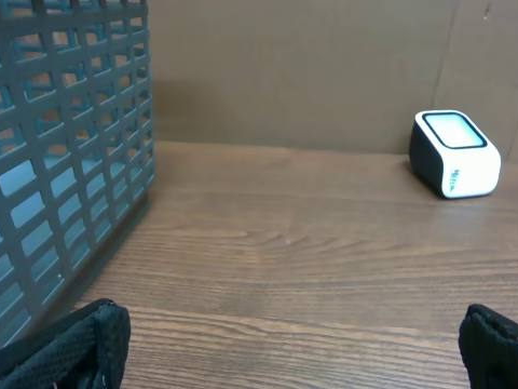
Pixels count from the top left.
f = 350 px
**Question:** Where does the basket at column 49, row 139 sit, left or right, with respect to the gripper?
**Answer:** Left

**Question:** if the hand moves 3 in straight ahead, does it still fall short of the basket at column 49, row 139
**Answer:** Yes

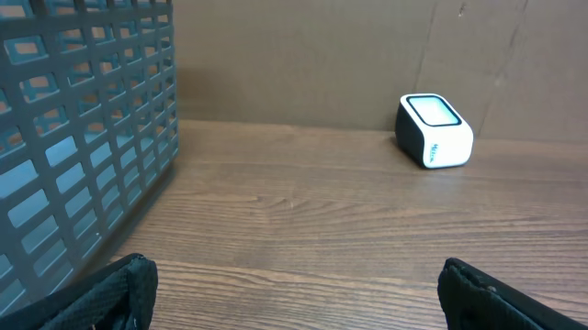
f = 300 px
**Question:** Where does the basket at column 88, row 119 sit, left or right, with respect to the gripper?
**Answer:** Left

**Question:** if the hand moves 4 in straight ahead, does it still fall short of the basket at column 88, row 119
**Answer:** Yes

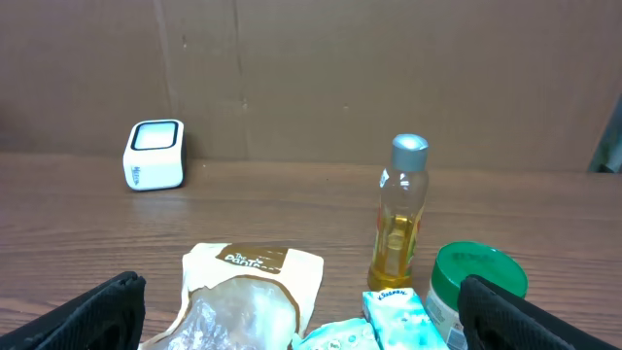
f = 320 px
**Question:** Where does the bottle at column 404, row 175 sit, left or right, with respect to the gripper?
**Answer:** Right

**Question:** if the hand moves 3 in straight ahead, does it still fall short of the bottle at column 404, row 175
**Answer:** Yes

